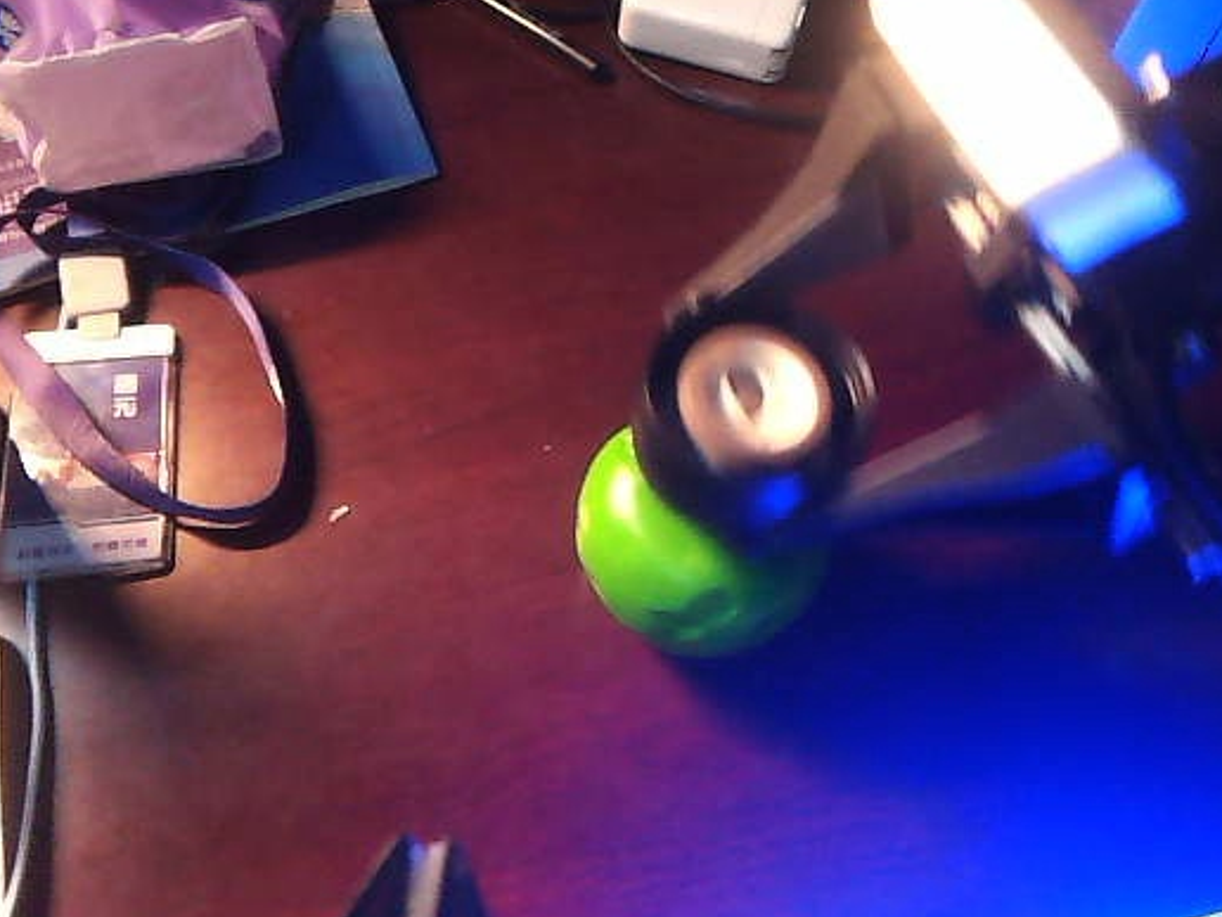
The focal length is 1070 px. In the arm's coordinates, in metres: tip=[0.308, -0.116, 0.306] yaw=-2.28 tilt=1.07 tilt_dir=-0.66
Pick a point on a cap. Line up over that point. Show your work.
Cap: pixel (754, 408)
Spot straight below the gripper: below the image
Gap right in the image ≈ 0.055 m
Gap up in the image ≈ 0.140 m
Image right, in the arm's axes = (cos(yaw), sin(yaw)) = (cos(-2.28), sin(-2.28)) = (-0.651, -0.759)
Image up, in the arm's axes = (-sin(yaw), cos(yaw)) = (0.759, -0.651)
Move = gap right × image right + gap up × image up = 0.055 × (-0.651, -0.759) + 0.140 × (0.759, -0.651) = (0.070, -0.133) m
Goal = tip + move = (0.308, -0.116) + (0.070, -0.133) = (0.378, -0.249) m
Length of the move = √(0.070² + (-0.133)²) = 0.150 m
Already lined up (within 0.02 m)? 0.150 ≥ 0.02, so no
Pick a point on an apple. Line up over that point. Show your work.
Apple: pixel (687, 560)
Spot straight below the gripper: below the image
Gap right in the image ≈ 0.039 m
Gap up in the image ≈ 0.116 m
Image right, in the arm's axes = (cos(yaw), sin(yaw)) = (cos(-2.28), sin(-2.28)) = (-0.651, -0.759)
Image up, in the arm's axes = (-sin(yaw), cos(yaw)) = (0.759, -0.651)
Move = gap right × image right + gap up × image up = 0.039 × (-0.651, -0.759) + 0.116 × (0.759, -0.651) = (0.063, -0.105) m
Goal = tip + move = (0.308, -0.116) + (0.063, -0.105) = (0.371, -0.221) m
Length of the move = √(0.063² + (-0.105)²) = 0.122 m
Already lined up (within 0.02 m)? 0.122 ≥ 0.02, so no
